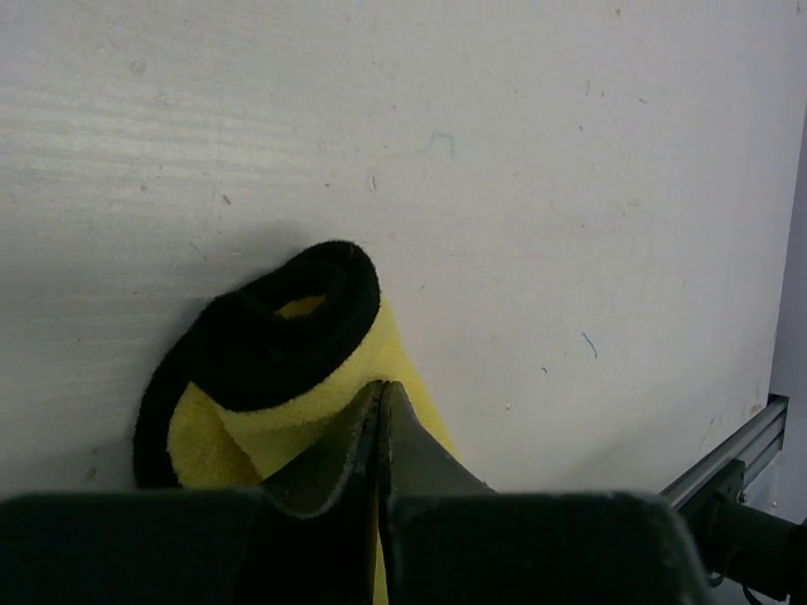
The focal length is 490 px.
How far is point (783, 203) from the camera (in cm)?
52.1
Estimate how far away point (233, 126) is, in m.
0.130
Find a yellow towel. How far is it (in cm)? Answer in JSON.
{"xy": [279, 353], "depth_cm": 11.8}
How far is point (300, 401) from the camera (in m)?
0.116
